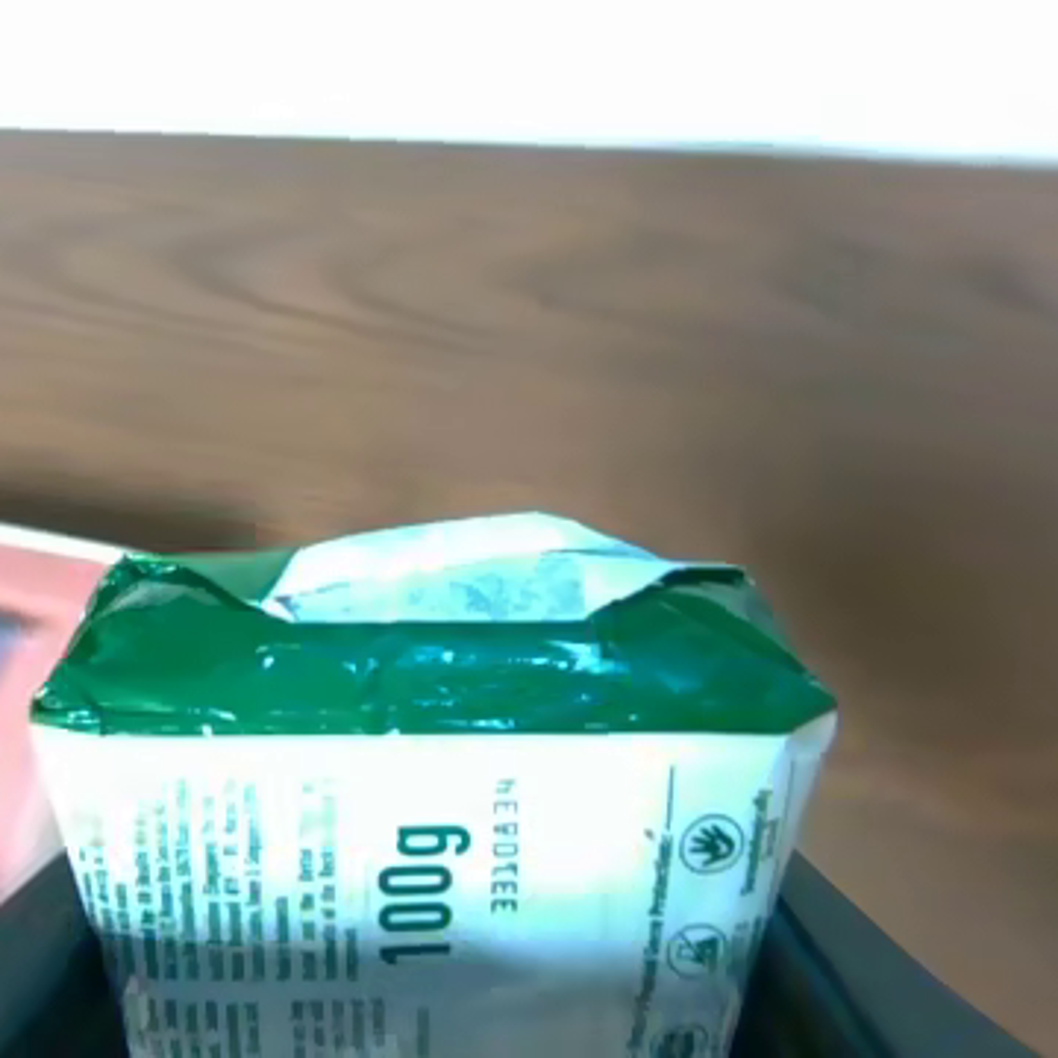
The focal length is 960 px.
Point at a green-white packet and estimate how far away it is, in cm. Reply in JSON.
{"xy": [433, 747], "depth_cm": 6.3}
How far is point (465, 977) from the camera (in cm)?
7.1
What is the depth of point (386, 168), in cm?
55.7
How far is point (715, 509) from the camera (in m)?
0.439
